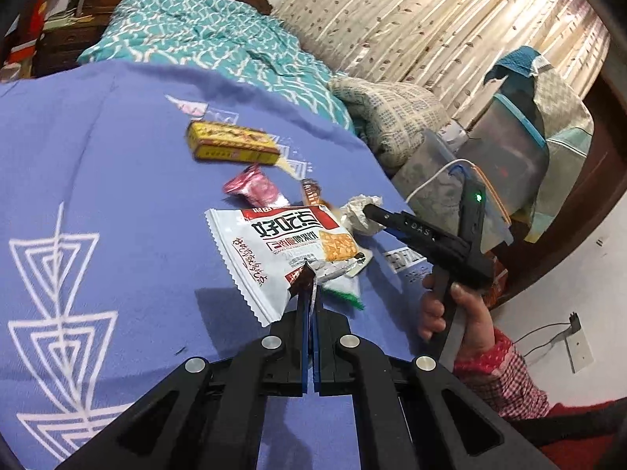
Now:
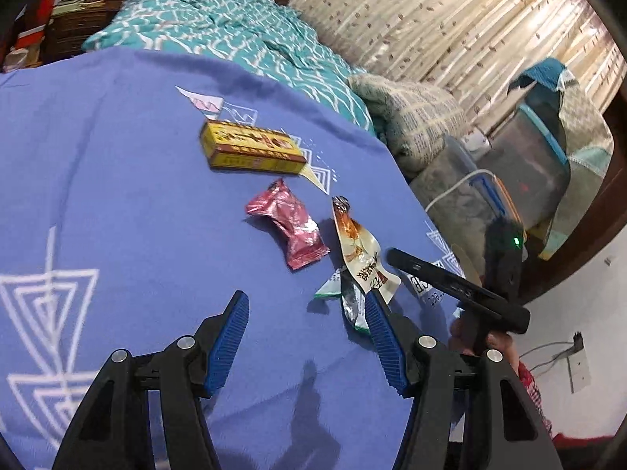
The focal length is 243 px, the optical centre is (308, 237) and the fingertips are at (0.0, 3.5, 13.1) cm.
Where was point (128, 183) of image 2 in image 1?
[125, 171]
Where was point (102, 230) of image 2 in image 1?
[103, 206]
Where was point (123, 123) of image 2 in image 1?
[120, 125]
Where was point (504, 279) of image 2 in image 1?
[467, 229]
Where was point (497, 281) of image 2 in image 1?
[462, 233]
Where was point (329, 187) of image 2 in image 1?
[303, 176]
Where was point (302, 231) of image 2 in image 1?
[274, 207]
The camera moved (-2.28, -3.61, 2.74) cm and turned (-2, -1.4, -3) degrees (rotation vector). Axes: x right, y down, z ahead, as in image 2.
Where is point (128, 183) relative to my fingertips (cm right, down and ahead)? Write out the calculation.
Same point in image 1: (125, 171)
Lens distortion: too large to triangulate
Depth by eye ≈ 15.6 cm
Right of the camera ≈ -14.9 cm
Down from the camera ≈ -4.4 cm
Offset = (right, down, depth) - fingertips = (-14.9, -4.4, 15.6) - (0.0, 3.5, 13.1) = (-14.9, -7.9, 2.5) cm
Is that point where the fingertips would close? no
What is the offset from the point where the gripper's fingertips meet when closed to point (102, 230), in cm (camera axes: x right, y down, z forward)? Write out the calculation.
Same point in image 1: (103, 206)
Lens distortion: too large to triangulate
Depth by eye ≈ 12.5 cm
Right of the camera ≈ -14.5 cm
Down from the camera ≈ -0.5 cm
Offset = (right, down, depth) - fingertips = (-14.5, -0.5, 12.5) - (0.0, 3.5, 13.1) = (-14.5, -4.0, -0.6) cm
Is that point where the fingertips would close? no
